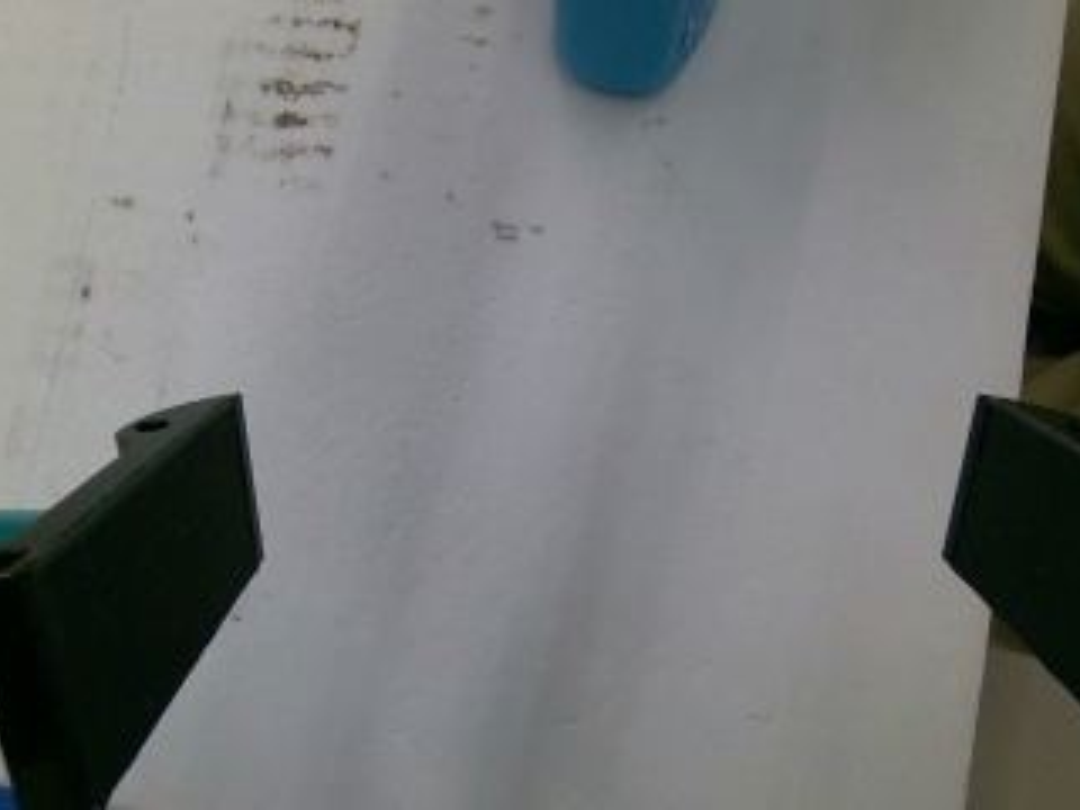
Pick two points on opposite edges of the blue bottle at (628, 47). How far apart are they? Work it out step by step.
Actual size ~ 4.0 cm
Edges: (558, 47), (693, 47)
Apparent size = 693 - 558 = 135 px
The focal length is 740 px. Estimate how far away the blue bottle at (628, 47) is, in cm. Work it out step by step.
Depth = focal length * actual size / apparent size = 740 * 4.0 / 135 = 21.9 cm
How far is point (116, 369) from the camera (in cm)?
23.1
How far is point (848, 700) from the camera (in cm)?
21.2
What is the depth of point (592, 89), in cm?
23.4
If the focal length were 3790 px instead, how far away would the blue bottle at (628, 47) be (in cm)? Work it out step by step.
Depth = focal length * actual size / apparent size = 3790 * 4.0 / 135 = 112.3 cm
